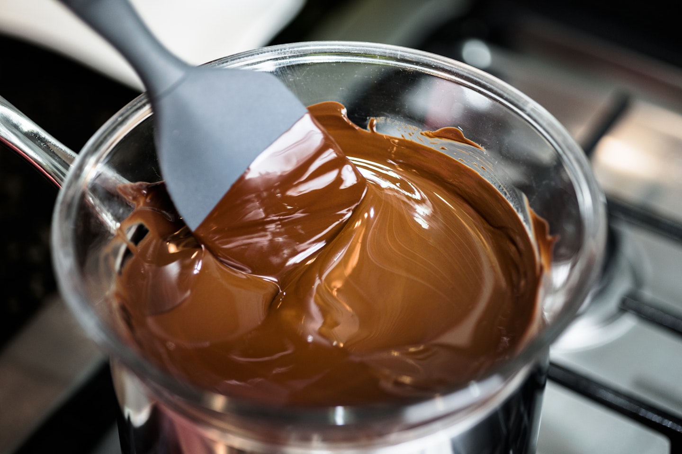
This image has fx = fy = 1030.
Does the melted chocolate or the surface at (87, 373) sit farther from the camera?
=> surface at (87, 373)
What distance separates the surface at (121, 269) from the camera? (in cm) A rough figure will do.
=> 33
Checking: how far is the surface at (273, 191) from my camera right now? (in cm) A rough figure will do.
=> 34
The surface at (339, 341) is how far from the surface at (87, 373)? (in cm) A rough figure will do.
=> 13
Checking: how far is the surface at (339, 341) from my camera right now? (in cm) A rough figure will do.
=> 32
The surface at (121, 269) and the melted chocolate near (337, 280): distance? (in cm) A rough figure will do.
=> 7
